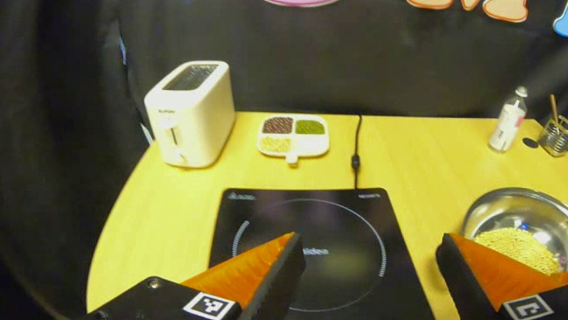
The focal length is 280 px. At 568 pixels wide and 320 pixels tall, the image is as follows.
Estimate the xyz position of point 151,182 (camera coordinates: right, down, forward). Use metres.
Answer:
(-0.273, 0.059, 0.520)

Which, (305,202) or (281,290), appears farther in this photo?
(305,202)

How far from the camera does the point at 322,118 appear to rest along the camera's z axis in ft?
2.18

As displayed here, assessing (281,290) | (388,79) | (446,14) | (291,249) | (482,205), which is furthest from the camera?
(388,79)

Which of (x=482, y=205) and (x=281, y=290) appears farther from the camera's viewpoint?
(x=482, y=205)

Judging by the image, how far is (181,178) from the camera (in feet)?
1.73

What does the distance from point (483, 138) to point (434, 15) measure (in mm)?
380

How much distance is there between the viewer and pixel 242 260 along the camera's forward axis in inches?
5.21

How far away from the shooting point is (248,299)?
9.9 cm

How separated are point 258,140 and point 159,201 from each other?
25.5 cm

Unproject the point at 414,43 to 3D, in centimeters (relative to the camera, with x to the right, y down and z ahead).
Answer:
(27.6, -29.1, 51.0)

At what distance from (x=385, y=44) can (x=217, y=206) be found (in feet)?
1.65

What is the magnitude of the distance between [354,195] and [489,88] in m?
0.52

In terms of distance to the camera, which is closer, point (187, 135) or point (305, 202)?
point (305, 202)

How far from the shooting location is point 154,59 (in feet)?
2.16

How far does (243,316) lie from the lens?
86 mm

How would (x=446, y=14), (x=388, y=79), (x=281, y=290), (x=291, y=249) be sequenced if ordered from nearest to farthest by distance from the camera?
(x=281, y=290) < (x=291, y=249) < (x=446, y=14) < (x=388, y=79)

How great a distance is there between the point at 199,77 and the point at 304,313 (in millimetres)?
502

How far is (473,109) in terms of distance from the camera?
618 mm

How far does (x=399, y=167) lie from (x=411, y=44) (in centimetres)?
31.2

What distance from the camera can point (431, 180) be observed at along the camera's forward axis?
19.12 inches

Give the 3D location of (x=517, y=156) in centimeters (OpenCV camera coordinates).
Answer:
(56.0, 1.1, 50.6)

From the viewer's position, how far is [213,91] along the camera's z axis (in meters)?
0.52
